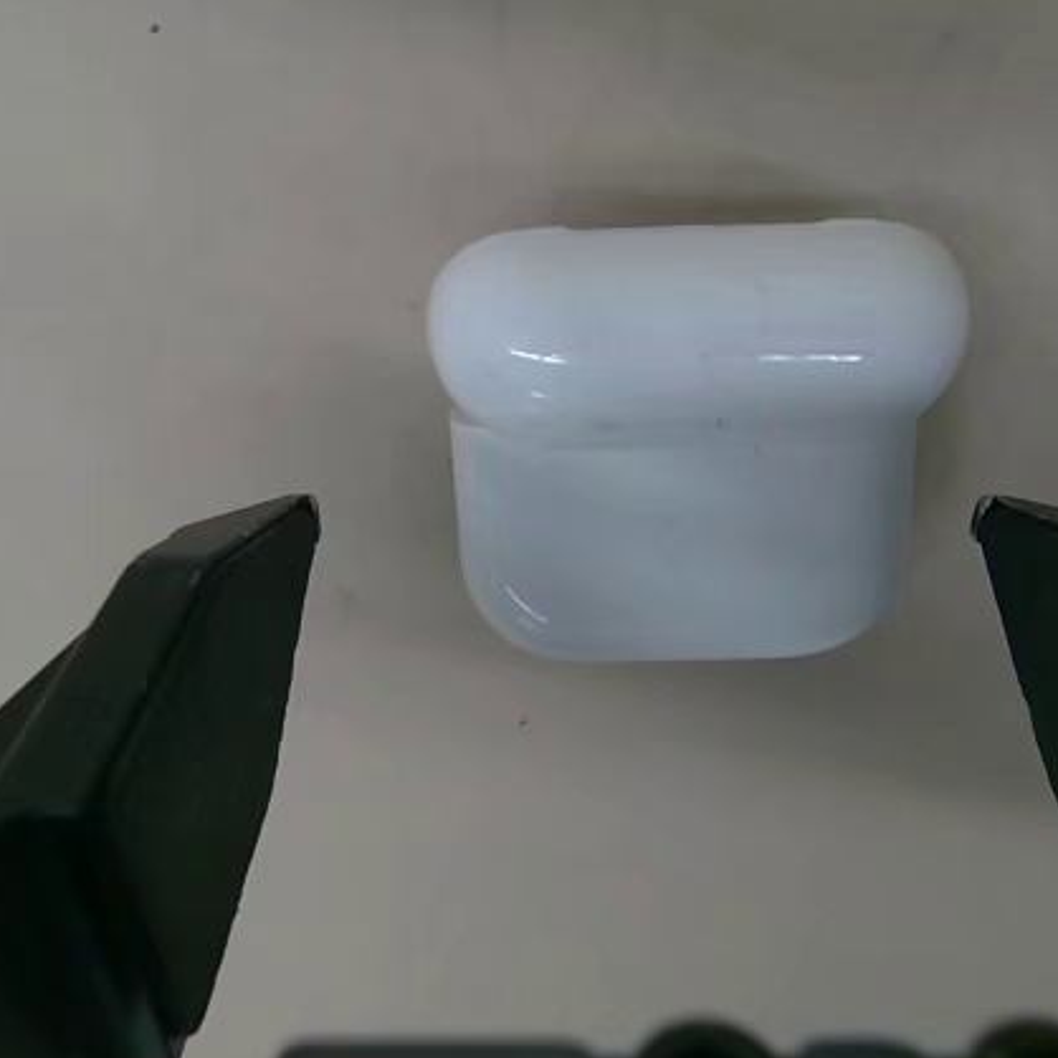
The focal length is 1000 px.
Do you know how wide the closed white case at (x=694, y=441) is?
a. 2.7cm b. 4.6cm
b.

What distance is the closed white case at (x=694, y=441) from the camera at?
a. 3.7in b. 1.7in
a.

